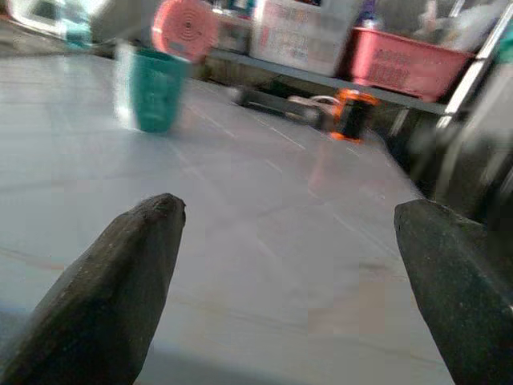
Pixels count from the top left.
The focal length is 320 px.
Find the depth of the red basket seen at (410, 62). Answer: 0.770 metres.
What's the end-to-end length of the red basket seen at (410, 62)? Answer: 0.263 metres.
